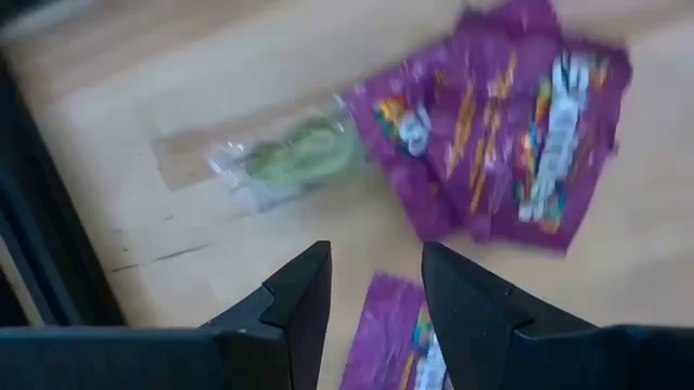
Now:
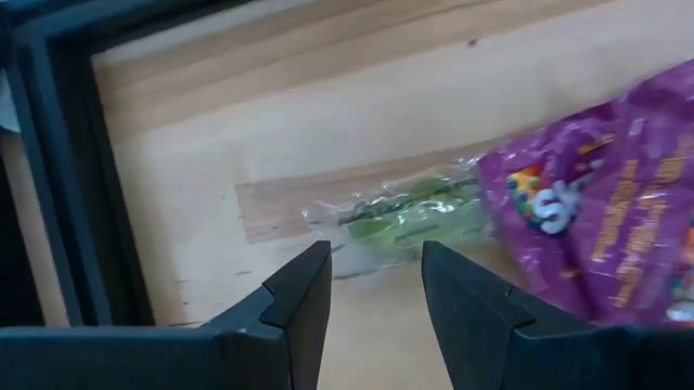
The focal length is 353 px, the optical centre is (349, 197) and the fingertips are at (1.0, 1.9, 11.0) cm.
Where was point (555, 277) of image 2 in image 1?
[423, 194]
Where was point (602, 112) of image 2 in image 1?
[450, 42]
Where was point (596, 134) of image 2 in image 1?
[444, 63]
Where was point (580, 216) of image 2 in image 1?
[436, 137]
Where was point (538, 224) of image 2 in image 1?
[404, 148]
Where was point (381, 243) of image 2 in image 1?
[275, 178]
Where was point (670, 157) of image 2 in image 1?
[502, 79]
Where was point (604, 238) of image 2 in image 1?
[457, 154]
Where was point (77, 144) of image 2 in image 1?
out of view
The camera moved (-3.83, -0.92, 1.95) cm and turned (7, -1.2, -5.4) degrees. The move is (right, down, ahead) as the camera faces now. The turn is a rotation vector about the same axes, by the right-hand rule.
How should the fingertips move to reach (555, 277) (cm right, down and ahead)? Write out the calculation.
Match in image 1: (423, 194)
Lens distortion: small
Corrected for the turn = (423, 194) rotated by (-7, 1.2, 5.4) degrees = (429, 245)
Parallax in x = 429 - 555 = -126 px
Pixels from centre = 429 - 349 = 80 px
Depth = (focal length * move right - pixels from centre * move ahead) / parallax = (353 * (-3.83) - 80 * 1.95) / (-126) = (-1351.99 - 156) / (-126) = -1507.99 / (-126) = 12.0 cm
Right of the camera = (x - centre x) * depth / focal length = (555 - 349) * 12.0 / 353 = 7.0 cm
Down from the camera = (y - centre y) * depth / focal length = (277 - 197) * 12.0 / 353 = 2.7 cm
Offset = (right, down, depth) - fingertips = (7.0, 2.7, 12.0) - (1.0, 1.9, 11.0) = (6.0, 0.8, 1.0) cm
Between the fingers? no
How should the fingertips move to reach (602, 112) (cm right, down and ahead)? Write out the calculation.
Match in image 1: (450, 42)
Lens distortion: small
Corrected for the turn = (450, 42) rotated by (-7, 1.2, 5.4) degrees = (465, 100)
Parallax in x = 465 - 602 = -137 px
Pixels from centre = 465 - 349 = 116 px
Depth = (focal length * move right - pixels from centre * move ahead) / parallax = (353 * (-3.83) - 116 * 1.95) / (-137) = (-1351.99 - 226.2) / (-137) = -1578.19 / (-137) = 11.5 cm
Right of the camera ≈ 8.4 cm
Down from the camera ≈ -2.8 cm
Offset = (right, down, depth) - fingertips = (8.4, -2.8, 11.5) - (1.0, 1.9, 11.0) = (7.4, -4.7, 0.5) cm
Between the fingers? no
